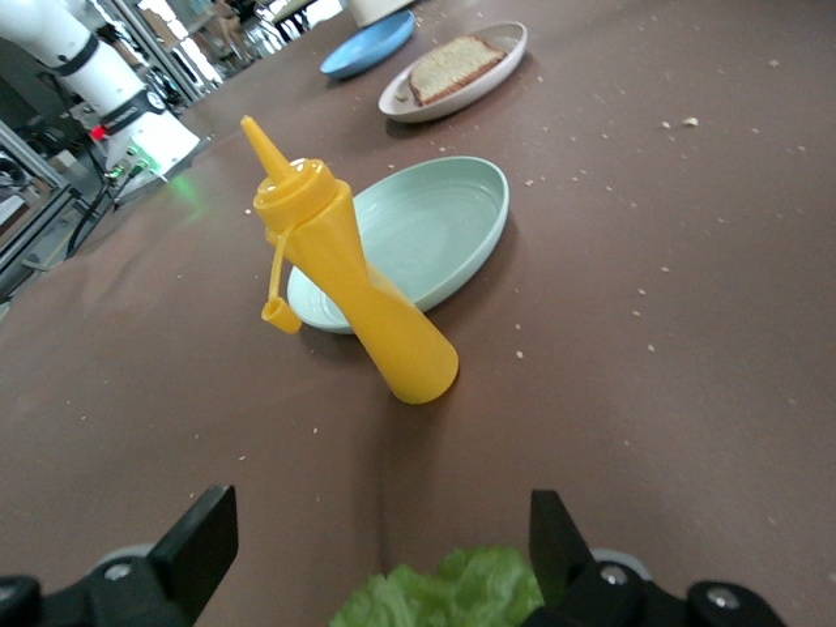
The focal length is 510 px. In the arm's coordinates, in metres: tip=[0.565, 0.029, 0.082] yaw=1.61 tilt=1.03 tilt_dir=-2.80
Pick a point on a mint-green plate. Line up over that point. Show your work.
Mint-green plate: pixel (431, 222)
Where the gripper would land: (479, 581)
Error right in the image ≈ -0.014 m
Error up in the image ≈ 0.293 m
Image right, in the arm's axes = (cos(yaw), sin(yaw)) = (cos(1.61), sin(1.61)) = (-0.039, 0.999)
Image up, in the arm's axes = (-sin(yaw), cos(yaw)) = (-0.999, -0.039)
Move = error right × image right + error up × image up = -0.014 × (-0.039, 0.999) + 0.293 × (-0.999, -0.039) = (-0.292, -0.025) m
New position = tip + move = (0.565, 0.029) + (-0.292, -0.025) = (0.273, 0.004) m
Length of the move = √((-0.292)² + (-0.025)²) = 0.293 m
Lined up before the move (within 0.02 m)? 0.293 ≥ 0.02, so no
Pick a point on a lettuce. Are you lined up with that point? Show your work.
Lettuce: pixel (483, 587)
Where the gripper would land: (479, 581)
Error right in the image ≈ 0.001 m
Error up in the image ≈ -0.003 m
Image right, in the arm's axes = (cos(yaw), sin(yaw)) = (cos(1.61), sin(1.61)) = (-0.039, 0.999)
Image up, in the arm's axes = (-sin(yaw), cos(yaw)) = (-0.999, -0.039)
Move = error right × image right + error up × image up = 0.001 × (-0.039, 0.999) + (-0.003) × (-0.999, -0.039) = (0.003, 0.001) m
New position = tip + move = (0.565, 0.029) + (0.003, 0.001) = (0.568, 0.030) m
Length of the move = √(0.003² + 0.001²) = 0.003 m
Lined up (within 0.02 m)? 0.003 < 0.02, so yes
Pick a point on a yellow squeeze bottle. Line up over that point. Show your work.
Yellow squeeze bottle: pixel (306, 208)
Where the gripper would land: (479, 581)
Error right in the image ≈ -0.015 m
Error up in the image ≈ 0.113 m
Image right, in the arm's axes = (cos(yaw), sin(yaw)) = (cos(1.61), sin(1.61)) = (-0.039, 0.999)
Image up, in the arm's axes = (-sin(yaw), cos(yaw)) = (-0.999, -0.039)
Move = error right × image right + error up × image up = -0.015 × (-0.039, 0.999) + 0.113 × (-0.999, -0.039) = (-0.112, -0.019) m
New position = tip + move = (0.565, 0.029) + (-0.112, -0.019) = (0.453, 0.010) m
Length of the move = √((-0.112)² + (-0.019)²) = 0.114 m
Lined up before the move (within 0.02 m)? 0.114 ≥ 0.02, so no
